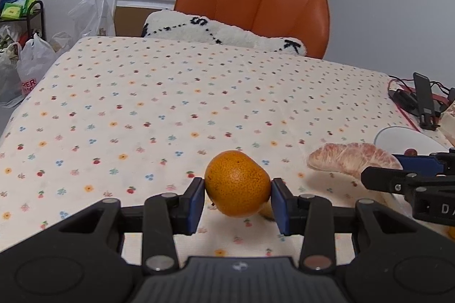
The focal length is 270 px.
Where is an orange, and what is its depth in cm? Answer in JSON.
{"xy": [237, 184], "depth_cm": 14.1}
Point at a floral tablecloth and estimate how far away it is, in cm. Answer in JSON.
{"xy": [155, 110], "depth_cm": 29.9}
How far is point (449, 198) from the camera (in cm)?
11.2
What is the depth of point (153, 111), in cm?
29.9
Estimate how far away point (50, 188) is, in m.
0.182
